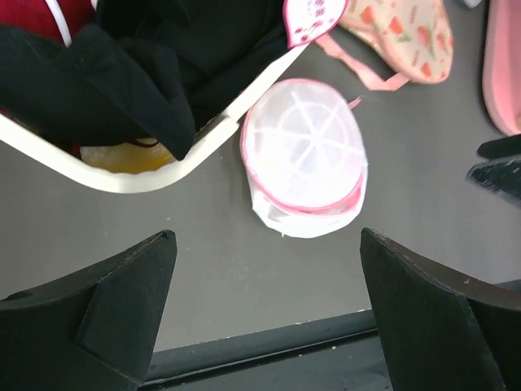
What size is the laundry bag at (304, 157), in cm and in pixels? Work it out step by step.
Actual size ≈ 18.5 cm
Edge pixels: (288, 80), (320, 235)
Apparent size = √((320 - 288)² + (235 - 80)²) = 158 px
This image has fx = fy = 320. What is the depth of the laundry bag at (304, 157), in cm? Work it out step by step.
Depth = focal length · actual size / apparent size = 320 · 18.5 / 158 = 37.5 cm
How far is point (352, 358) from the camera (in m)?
0.446
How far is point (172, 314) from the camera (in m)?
0.350
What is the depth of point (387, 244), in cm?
11.9
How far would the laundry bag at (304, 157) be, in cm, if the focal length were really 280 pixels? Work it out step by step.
Depth = focal length · actual size / apparent size = 280 · 18.5 / 158 = 32.8 cm
